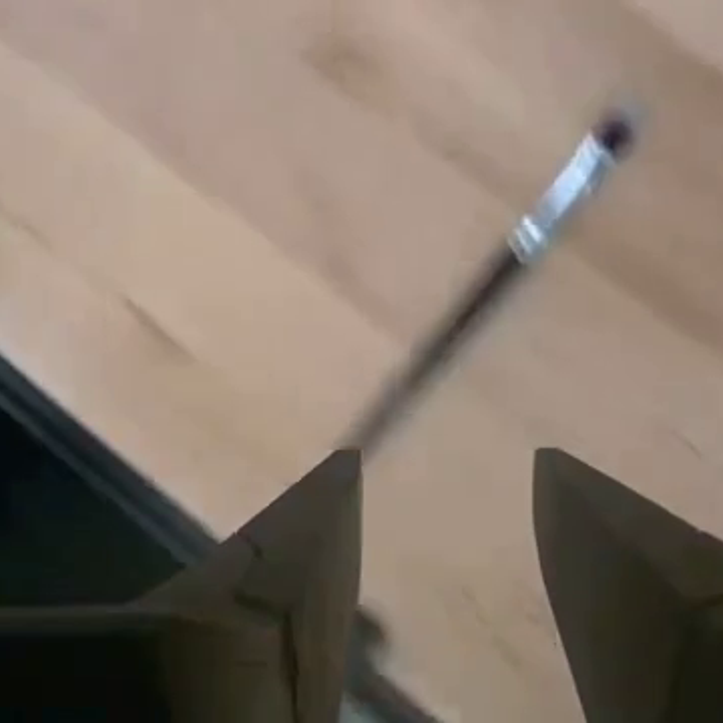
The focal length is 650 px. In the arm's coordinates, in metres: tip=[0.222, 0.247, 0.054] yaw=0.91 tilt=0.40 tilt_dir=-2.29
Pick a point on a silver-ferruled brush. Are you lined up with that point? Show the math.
Silver-ferruled brush: pixel (487, 284)
Where the gripper would land: (536, 354)
Offset right in the picture: about -0.014 m
Offset up in the picture: about 0.018 m
Picture right, in the arm's axes = (cos(yaw), sin(yaw)) = (cos(0.91), sin(0.91)) = (0.614, 0.790)
Picture up, in the arm's axes = (-sin(yaw), cos(yaw)) = (-0.790, 0.614)
Move = offset right * picture right + offset up * picture up = -0.014 * (0.614, 0.790) + 0.018 * (-0.790, 0.614) = (-0.023, 0.000) m
Target = tip + move = (0.222, 0.247) + (-0.023, 0.000) = (0.199, 0.247) m
Distance to move = sqrt((-0.023)^2 + 0.000^2) = 0.023 m
Lined up (within 0.02 m)? 0.023 >= 0.02, so no
